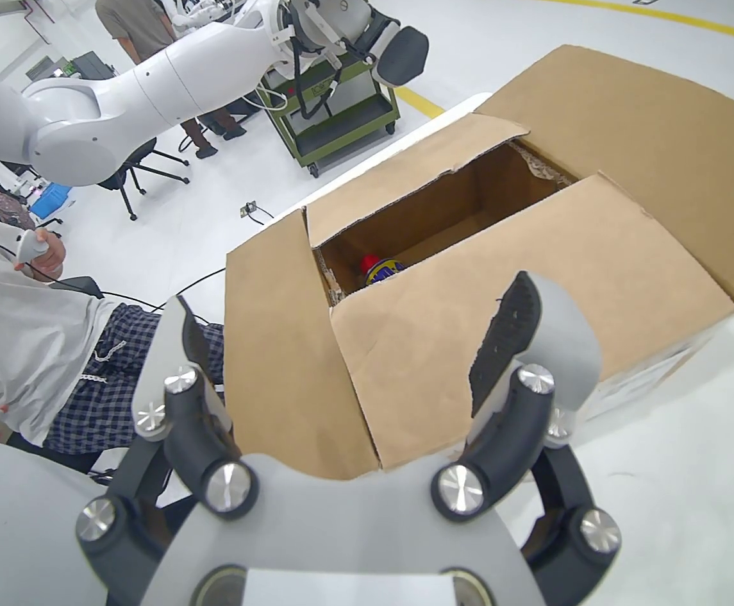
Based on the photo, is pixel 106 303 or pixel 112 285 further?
pixel 112 285

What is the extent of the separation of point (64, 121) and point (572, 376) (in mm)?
492

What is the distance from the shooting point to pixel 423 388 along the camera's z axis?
212 mm

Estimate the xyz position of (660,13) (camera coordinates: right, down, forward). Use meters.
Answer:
(1.738, -1.684, 1.484)

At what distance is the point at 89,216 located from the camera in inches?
113.17

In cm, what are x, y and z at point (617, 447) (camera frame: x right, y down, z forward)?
(22.9, 13.3, 28.1)

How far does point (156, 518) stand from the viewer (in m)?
0.069

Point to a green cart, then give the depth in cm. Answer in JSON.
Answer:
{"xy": [334, 113], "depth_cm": 178.7}

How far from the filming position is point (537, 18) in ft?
6.254

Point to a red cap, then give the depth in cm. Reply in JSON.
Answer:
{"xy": [370, 263], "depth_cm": 45.5}

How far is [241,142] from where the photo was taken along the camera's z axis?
254.6cm

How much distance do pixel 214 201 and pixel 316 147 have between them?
0.957 m

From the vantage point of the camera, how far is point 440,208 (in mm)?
433

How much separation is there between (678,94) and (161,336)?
381 mm

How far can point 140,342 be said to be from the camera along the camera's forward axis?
749 mm

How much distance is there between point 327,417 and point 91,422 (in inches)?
30.28

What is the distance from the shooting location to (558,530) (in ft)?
0.219

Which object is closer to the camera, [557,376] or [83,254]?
[557,376]

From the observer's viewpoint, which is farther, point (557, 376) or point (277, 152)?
point (277, 152)
